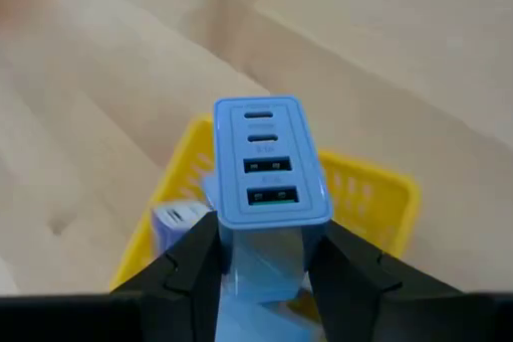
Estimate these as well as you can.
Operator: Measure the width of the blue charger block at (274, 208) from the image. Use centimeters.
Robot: 2.8 cm
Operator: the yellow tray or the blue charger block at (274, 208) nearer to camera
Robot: The blue charger block
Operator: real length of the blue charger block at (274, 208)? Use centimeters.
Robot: 6.7 cm
